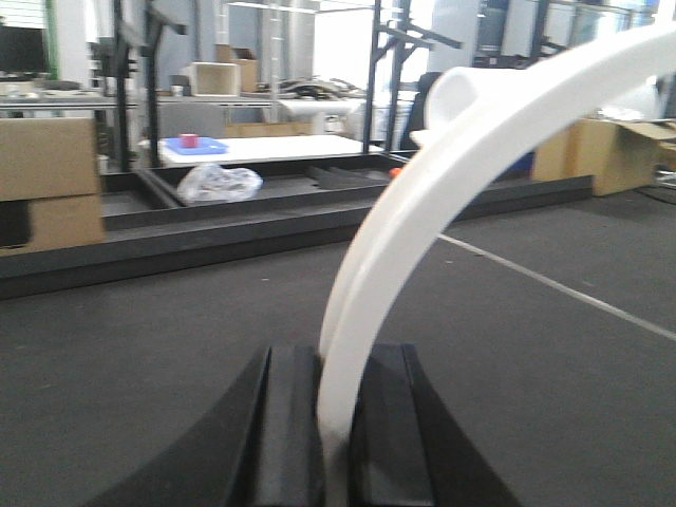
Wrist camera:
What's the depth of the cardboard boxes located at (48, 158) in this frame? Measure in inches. Maybe 34.1 in.
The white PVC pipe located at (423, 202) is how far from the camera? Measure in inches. That's 3.6 in.
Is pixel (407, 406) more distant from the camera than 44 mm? Yep.
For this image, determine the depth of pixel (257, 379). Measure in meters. Close to 0.103 m.
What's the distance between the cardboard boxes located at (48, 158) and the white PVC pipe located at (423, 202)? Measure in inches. I'd say 36.0 in.
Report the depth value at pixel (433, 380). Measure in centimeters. I'd say 72.8 cm.
